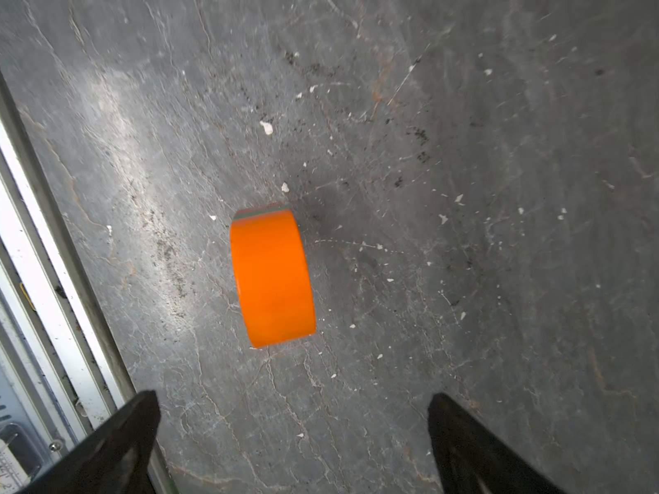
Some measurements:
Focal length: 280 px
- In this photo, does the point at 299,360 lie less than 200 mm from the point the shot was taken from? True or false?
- false
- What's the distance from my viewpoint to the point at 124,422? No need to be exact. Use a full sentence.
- Looking through the camera, the point at 124,422 is about 75 mm away.
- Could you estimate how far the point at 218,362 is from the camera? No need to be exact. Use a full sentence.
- The point at 218,362 has a depth from the camera of 279 mm.
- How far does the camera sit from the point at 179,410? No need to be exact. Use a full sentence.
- The z-distance from the camera to the point at 179,410 is 279 mm.
